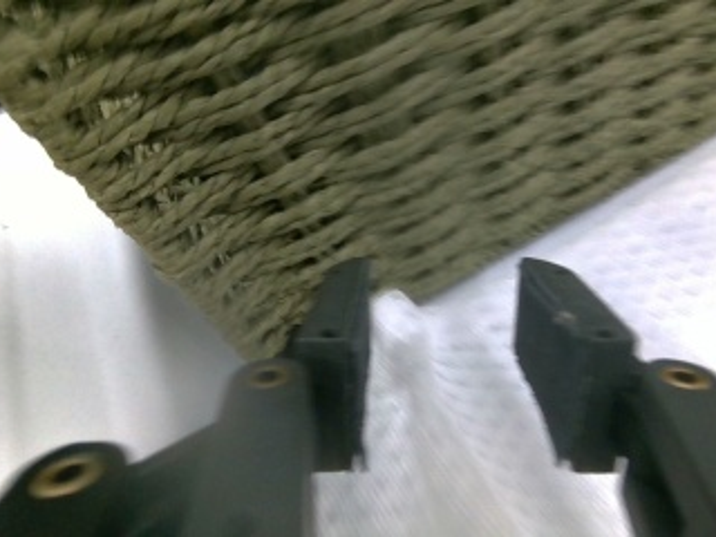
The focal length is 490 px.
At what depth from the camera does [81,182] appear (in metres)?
0.094

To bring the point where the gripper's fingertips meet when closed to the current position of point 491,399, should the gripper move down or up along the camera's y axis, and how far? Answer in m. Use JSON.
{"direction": "down", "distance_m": 0.030}

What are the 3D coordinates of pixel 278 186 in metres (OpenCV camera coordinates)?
(-0.017, -0.018, 0.110)

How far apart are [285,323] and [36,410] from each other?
0.108 meters

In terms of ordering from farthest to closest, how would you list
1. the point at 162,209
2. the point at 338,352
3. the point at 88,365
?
1. the point at 88,365
2. the point at 162,209
3. the point at 338,352

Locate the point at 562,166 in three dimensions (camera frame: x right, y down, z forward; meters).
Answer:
(0.062, -0.031, 0.141)

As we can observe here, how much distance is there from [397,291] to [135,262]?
0.119 m

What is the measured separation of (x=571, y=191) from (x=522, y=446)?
8.0 cm

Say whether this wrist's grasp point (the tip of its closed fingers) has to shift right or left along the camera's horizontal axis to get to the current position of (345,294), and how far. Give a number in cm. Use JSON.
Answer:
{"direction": "left", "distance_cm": 2.1}

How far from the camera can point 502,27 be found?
10.7 centimetres

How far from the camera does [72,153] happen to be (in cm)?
8.9

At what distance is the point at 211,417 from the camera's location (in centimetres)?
15.1

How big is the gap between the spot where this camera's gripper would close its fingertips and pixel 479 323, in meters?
0.041

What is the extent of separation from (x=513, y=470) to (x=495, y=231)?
0.223 ft

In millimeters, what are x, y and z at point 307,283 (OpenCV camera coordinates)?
(-13, 4, 130)

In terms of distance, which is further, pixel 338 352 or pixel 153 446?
pixel 153 446

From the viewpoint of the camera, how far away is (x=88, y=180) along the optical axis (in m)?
0.093

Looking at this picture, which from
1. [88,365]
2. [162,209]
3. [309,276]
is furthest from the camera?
[88,365]

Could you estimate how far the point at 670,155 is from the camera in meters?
0.159

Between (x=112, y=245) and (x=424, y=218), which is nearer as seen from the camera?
(x=424, y=218)

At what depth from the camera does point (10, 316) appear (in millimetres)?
208

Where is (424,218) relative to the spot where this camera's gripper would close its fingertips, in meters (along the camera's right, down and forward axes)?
(-0.001, -0.020, 0.022)

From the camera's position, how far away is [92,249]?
0.715ft

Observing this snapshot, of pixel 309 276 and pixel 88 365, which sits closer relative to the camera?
pixel 309 276

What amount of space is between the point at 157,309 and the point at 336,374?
0.134 metres

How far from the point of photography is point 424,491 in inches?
4.81
